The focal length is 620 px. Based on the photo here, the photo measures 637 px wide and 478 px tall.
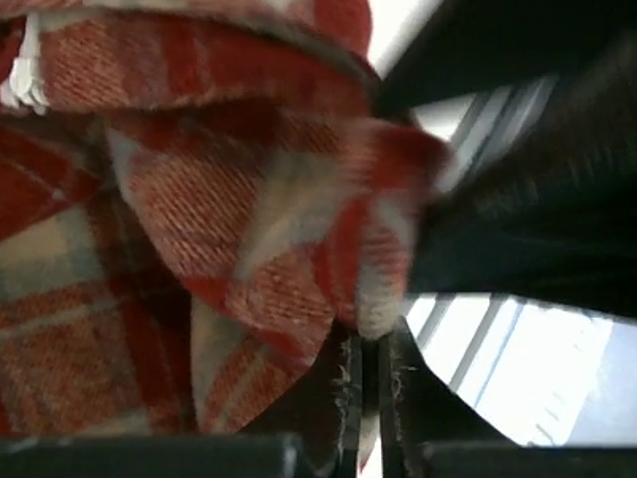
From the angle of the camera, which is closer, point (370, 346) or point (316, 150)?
point (370, 346)

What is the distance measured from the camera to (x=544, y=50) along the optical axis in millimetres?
152

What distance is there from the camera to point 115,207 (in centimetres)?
24.3

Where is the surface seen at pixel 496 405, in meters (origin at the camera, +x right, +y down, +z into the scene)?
(0.094, 0.088, 0.319)

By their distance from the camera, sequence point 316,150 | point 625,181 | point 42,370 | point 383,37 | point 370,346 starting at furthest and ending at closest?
point 383,37
point 42,370
point 316,150
point 370,346
point 625,181

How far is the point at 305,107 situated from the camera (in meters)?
0.160

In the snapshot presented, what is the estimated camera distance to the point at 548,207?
4.01 inches

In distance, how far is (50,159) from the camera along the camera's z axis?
224 millimetres

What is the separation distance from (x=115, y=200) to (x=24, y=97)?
0.227 feet

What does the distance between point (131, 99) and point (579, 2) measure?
11.1 centimetres

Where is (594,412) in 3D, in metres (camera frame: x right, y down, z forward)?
(0.165, 0.103, 0.355)

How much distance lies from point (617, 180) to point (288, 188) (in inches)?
3.10

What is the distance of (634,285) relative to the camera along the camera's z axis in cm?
11.2

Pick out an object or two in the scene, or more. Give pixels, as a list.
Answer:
- skirt [105, 159]

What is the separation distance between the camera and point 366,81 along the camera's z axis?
0.160 m

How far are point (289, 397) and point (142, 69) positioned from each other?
98 mm

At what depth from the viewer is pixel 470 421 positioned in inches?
3.28

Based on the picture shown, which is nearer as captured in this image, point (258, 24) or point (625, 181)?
point (625, 181)
